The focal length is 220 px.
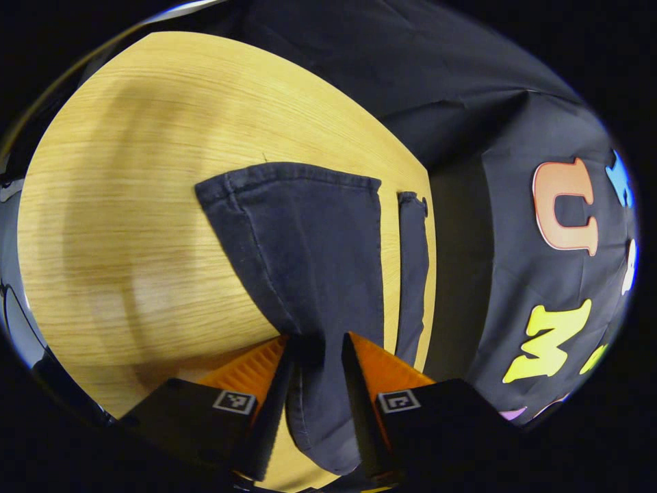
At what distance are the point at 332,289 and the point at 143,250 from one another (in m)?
0.128

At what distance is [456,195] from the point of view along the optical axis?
0.532 meters

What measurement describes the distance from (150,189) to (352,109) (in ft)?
0.760

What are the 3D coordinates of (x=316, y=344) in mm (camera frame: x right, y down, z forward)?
(-8, 79, 142)

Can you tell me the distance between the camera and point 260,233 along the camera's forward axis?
0.358 ft

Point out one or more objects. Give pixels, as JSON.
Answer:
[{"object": "tabletop", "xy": [116, 226]}, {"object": "jeans", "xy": [308, 261]}]

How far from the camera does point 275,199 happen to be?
4.60 inches

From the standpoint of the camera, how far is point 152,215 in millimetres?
70

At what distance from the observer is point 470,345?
1.670ft

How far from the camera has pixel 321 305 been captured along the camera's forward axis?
0.148m

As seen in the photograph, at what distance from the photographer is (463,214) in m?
0.522

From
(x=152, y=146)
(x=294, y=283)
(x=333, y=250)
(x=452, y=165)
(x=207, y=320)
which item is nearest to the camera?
(x=152, y=146)

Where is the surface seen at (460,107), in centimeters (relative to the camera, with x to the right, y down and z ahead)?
(40.6, -47.7, 44.1)

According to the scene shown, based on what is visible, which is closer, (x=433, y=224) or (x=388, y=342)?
(x=388, y=342)

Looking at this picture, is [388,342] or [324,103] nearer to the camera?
[324,103]

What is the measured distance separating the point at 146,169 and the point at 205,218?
0.041m

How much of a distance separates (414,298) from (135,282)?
1.219 ft

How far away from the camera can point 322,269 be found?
153 mm
